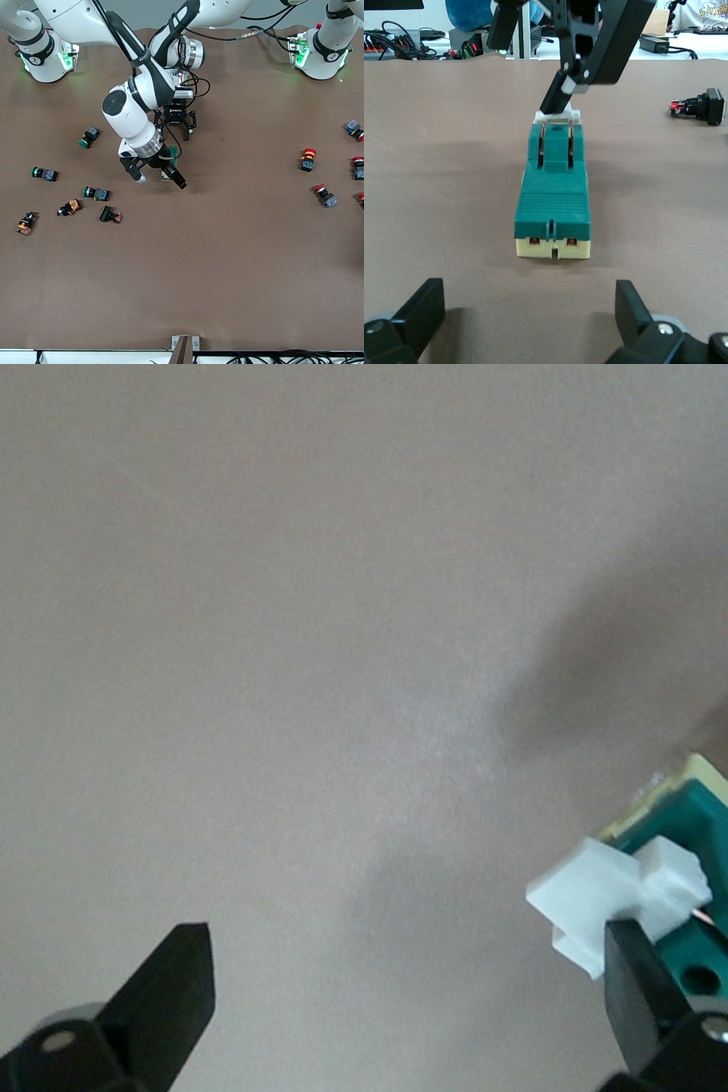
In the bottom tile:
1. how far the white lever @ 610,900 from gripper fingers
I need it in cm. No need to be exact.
5 cm
